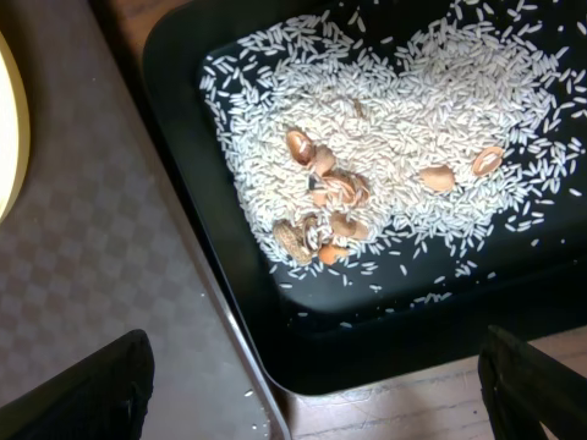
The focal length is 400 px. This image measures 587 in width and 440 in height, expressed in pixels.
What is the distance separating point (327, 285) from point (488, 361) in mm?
135

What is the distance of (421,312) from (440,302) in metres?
0.01

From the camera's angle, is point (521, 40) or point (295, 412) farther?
point (295, 412)

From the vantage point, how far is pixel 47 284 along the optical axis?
24.0cm

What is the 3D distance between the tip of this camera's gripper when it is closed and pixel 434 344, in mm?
127

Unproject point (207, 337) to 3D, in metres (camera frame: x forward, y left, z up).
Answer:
(0.238, 0.051, -0.070)

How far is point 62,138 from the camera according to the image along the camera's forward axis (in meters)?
0.22

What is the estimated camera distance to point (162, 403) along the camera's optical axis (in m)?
0.25

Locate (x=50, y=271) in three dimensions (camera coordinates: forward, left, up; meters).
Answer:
(0.238, 0.143, -0.031)

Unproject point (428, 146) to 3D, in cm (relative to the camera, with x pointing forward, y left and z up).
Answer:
(19.7, -6.8, 3.7)

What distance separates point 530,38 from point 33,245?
287 mm

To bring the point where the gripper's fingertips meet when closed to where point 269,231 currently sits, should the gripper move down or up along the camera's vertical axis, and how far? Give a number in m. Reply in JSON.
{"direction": "up", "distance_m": 0.028}

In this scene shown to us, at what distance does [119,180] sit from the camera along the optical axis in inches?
8.67

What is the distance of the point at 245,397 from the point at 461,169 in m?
0.18

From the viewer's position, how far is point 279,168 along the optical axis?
20.7 cm

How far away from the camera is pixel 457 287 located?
0.711 ft

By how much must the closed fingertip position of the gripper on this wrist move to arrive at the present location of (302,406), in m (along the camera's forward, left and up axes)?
(0.150, -0.003, -0.081)

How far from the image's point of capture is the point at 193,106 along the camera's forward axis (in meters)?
0.21

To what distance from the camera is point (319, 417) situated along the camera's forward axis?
0.808ft

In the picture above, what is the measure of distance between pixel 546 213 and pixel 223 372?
0.20 m

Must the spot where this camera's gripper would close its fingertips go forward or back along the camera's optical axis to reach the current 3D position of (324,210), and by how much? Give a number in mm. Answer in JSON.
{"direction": "forward", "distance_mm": 114}

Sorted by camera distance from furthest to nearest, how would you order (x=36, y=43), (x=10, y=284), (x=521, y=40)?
(x=10, y=284) → (x=36, y=43) → (x=521, y=40)

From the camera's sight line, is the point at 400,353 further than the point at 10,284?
No

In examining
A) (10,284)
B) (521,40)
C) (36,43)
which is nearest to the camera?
(521,40)

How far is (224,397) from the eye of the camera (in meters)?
0.25

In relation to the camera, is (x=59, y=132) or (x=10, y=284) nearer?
(x=59, y=132)

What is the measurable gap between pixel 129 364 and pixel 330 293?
0.15 meters
